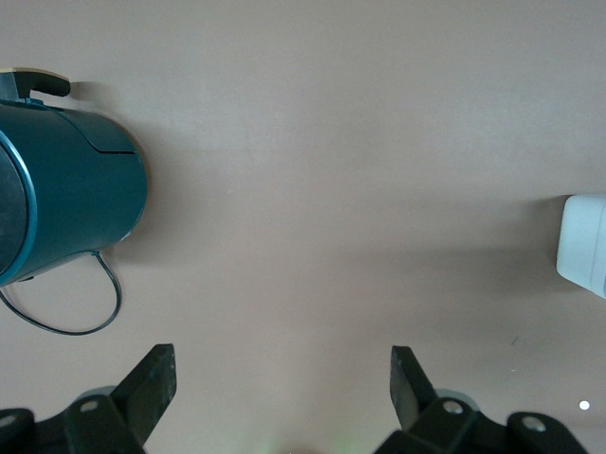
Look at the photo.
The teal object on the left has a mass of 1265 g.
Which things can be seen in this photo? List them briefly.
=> Teal rounded appliance-like object, dark cord, pale blue-white object, black gripper fingers
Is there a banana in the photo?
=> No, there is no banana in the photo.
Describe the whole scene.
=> A plain, pale greyish surface fills most of the view, with a teal rounded object and a dark looped cord at the left edge. A pale blue-white object is partly visible at the right edge. Two black gripper fingers reach in from the bottom.
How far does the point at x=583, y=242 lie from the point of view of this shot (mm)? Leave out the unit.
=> 545
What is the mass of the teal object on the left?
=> The teal object on the left has a mass of 1265 g.
